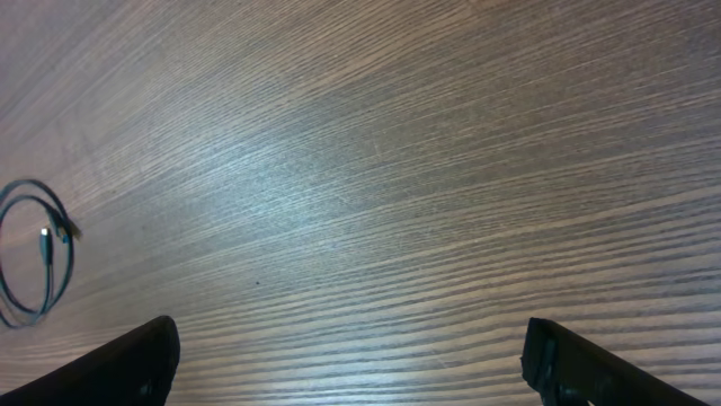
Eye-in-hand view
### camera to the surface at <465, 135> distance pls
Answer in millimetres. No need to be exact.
Approximately 213 mm.

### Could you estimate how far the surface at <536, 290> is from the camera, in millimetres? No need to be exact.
Its depth is about 206 mm.

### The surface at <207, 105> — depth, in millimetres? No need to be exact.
It's 290 mm away.

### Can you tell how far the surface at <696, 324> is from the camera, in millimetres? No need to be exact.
That's 178 mm.

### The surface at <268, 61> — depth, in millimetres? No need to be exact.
The surface at <268, 61> sits about 263 mm away.

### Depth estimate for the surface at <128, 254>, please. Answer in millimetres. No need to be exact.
It's 346 mm away.

